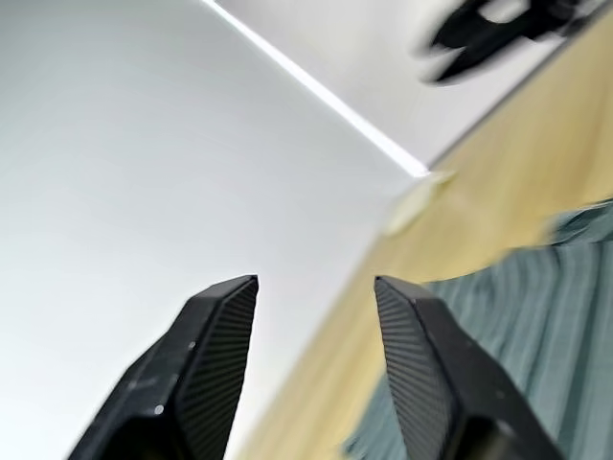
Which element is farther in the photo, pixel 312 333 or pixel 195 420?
pixel 312 333

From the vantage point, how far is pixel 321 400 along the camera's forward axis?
1.721 feet

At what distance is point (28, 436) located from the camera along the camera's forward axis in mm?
529

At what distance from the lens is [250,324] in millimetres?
93

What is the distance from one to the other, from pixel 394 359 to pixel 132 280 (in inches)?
27.92

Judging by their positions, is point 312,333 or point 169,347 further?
point 312,333

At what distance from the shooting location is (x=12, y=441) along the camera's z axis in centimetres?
51.8

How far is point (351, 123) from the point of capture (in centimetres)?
95.5

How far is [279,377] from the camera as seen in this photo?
67.6cm

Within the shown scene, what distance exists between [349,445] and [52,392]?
58.4cm

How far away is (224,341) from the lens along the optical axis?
72mm

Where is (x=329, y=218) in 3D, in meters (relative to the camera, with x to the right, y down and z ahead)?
(0.056, -0.084, 0.827)

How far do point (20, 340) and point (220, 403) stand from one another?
0.759m

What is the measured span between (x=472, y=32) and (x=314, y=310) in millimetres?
619

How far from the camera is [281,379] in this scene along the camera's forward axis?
675 millimetres

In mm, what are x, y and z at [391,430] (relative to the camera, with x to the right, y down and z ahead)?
(90, 204, 324)

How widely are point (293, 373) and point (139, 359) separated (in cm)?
68.3

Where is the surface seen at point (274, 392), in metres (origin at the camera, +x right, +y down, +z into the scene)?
(-0.082, 0.328, 0.660)

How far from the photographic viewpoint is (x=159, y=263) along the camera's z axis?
67.5 cm

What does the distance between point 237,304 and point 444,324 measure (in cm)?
5.3
